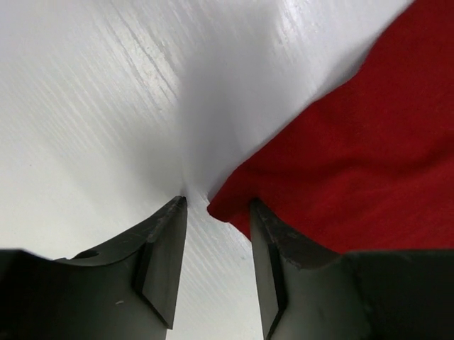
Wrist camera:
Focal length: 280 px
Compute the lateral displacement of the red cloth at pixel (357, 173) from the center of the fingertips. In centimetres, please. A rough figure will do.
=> Right: 7 cm
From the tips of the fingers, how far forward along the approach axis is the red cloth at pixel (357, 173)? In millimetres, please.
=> 7 mm
